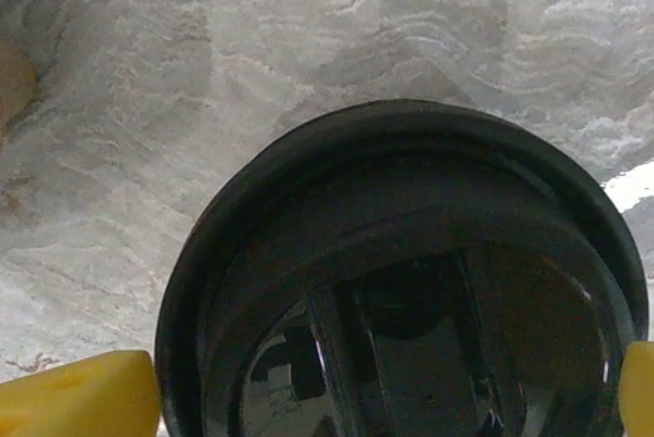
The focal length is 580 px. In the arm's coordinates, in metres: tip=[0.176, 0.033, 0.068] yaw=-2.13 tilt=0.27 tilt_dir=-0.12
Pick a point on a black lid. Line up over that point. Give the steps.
Black lid: at (397, 318)
Spot straight below the gripper: (390, 374)
Gap right in the image: about 0.001 m
Gap up in the image: about 0.009 m
Image right, in the arm's axes = (cos(yaw), sin(yaw)) = (cos(-2.13), sin(-2.13)) = (-0.531, -0.848)
Image up, in the arm's axes = (-sin(yaw), cos(yaw)) = (0.848, -0.531)
Move = gap right * image right + gap up * image up = 0.001 * (-0.531, -0.848) + 0.009 * (0.848, -0.531) = (0.007, -0.006) m
Target = tip + move = (0.176, 0.033) + (0.007, -0.006) = (0.183, 0.027) m
Distance to move = sqrt(0.007^2 + (-0.006)^2) = 0.009 m
Already lined up (within 0.02 m)? 0.009 < 0.02, so yes
